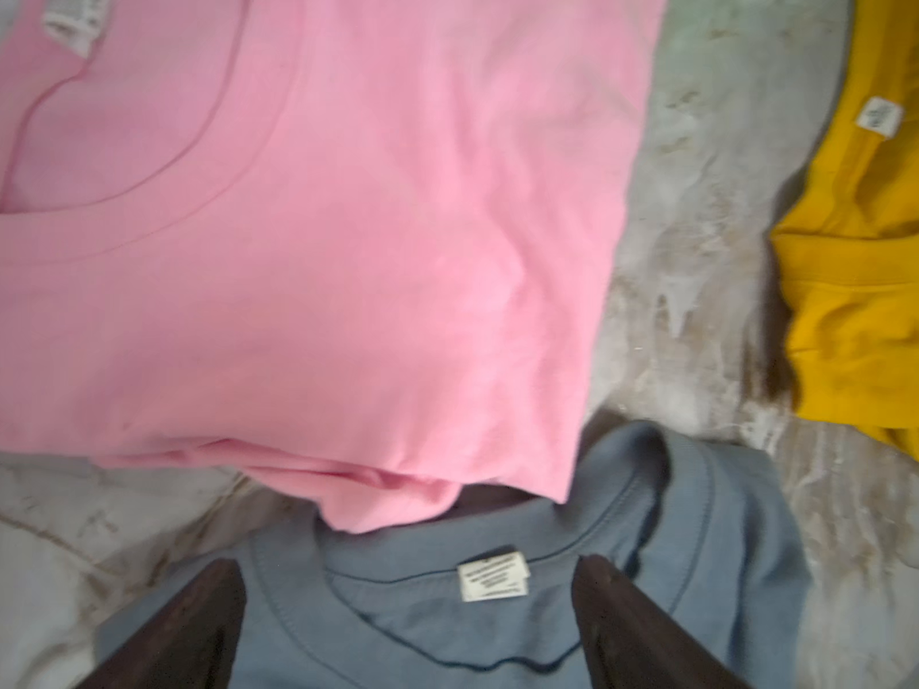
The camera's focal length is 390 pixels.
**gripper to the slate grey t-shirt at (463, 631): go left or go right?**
right

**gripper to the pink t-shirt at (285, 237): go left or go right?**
left

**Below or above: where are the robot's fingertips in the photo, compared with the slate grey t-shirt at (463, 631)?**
above

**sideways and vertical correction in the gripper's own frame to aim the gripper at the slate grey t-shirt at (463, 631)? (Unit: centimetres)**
right: 2.1 centimetres, down: 8.1 centimetres

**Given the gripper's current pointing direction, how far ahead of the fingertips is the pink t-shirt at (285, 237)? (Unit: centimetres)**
8.4 centimetres

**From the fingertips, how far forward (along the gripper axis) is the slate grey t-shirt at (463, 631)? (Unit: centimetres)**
3.2 centimetres

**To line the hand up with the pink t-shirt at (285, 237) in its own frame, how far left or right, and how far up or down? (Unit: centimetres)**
left: 4.7 centimetres, up: 5.9 centimetres

